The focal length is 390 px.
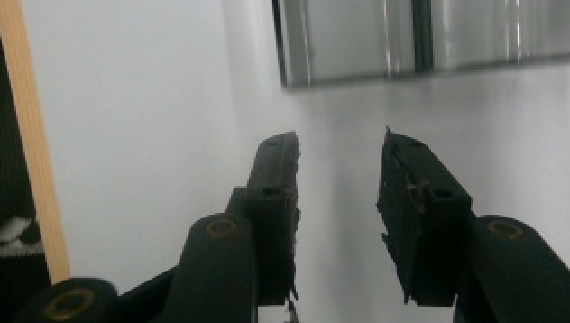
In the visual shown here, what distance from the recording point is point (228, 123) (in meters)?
0.181

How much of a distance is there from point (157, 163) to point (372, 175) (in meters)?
0.101

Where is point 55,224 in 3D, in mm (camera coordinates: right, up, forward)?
(-108, -30, 189)

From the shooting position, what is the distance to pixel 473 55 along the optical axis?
17.8 centimetres

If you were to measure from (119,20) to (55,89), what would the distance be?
4.2 centimetres

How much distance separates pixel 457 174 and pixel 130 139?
15.6 centimetres

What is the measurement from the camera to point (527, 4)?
0.174 m

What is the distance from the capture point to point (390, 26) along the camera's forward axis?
174 mm

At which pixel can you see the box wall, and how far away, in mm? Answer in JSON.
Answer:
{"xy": [442, 6], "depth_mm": 173}

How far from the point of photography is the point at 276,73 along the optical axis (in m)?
0.177

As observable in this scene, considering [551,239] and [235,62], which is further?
[551,239]

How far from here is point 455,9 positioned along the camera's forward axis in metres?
0.174

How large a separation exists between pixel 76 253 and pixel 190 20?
0.122m

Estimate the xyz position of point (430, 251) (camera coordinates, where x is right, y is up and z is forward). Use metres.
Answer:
(0.028, -0.017, 0.075)

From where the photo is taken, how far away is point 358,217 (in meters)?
0.191

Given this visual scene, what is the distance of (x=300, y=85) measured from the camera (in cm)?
17.8

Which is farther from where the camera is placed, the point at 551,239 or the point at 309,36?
the point at 551,239
